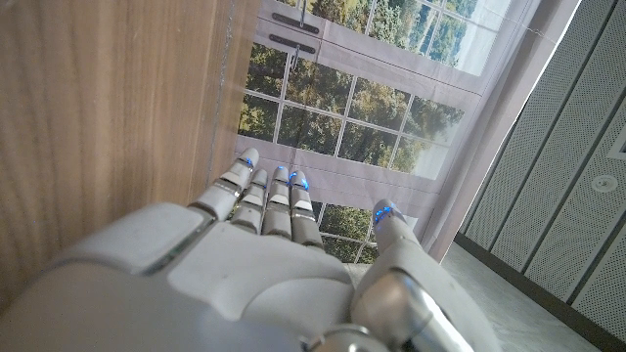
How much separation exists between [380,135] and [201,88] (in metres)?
0.568

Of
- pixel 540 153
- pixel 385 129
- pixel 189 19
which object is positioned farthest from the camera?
pixel 540 153

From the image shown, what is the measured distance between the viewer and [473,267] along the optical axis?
130.1cm

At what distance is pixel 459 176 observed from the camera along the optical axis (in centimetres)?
81.0

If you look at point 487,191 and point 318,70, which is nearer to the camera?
point 318,70

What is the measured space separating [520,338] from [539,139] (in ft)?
3.266

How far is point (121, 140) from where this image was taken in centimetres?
15.8

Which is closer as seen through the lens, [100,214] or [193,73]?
[100,214]

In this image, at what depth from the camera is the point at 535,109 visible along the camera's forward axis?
4.154ft

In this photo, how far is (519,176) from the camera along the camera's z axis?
4.214 feet

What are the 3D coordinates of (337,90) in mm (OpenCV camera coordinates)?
(63, -260, 658)

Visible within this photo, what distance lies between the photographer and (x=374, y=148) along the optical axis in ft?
2.411

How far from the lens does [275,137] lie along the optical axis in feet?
2.197

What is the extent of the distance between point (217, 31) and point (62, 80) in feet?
0.808

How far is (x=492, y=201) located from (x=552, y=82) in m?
0.678

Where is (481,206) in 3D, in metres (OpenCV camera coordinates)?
(1.100, 0.141, 1.459)

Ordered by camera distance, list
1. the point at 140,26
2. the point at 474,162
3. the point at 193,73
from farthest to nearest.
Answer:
the point at 474,162
the point at 193,73
the point at 140,26

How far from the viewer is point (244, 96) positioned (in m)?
0.610

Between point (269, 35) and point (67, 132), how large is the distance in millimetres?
583

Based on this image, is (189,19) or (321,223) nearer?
(189,19)

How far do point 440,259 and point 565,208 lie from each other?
0.740 m

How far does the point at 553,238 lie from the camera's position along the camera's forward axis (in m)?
1.104

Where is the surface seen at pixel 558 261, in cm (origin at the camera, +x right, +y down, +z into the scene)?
(117.8, 34.9, 106.5)
